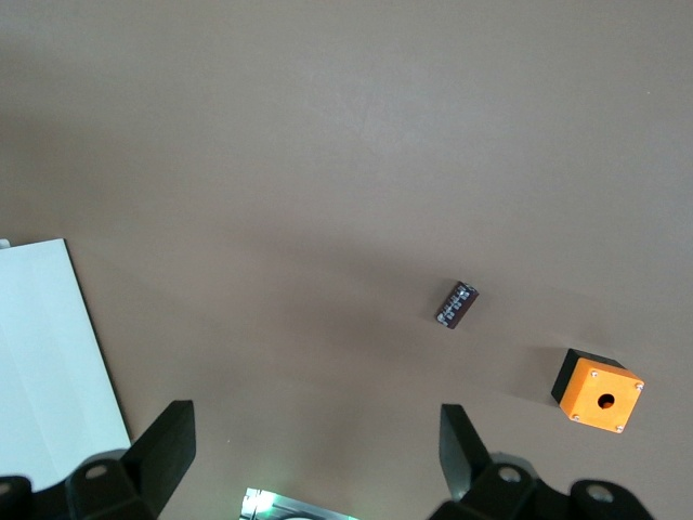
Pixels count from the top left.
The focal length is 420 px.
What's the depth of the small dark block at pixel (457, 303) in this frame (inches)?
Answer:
22.0 inches from the camera.
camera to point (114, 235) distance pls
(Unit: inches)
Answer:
Depth: 23.8 inches.
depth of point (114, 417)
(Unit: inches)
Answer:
I'd say 25.4 inches.
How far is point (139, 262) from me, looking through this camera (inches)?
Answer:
Roughly 24.0 inches from the viewpoint.
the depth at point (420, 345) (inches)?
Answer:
That's 23.8 inches.
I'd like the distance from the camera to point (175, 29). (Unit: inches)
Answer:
It's about 21.2 inches away.
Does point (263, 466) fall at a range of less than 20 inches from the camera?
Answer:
nope
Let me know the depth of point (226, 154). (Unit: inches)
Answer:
Its depth is about 22.3 inches.
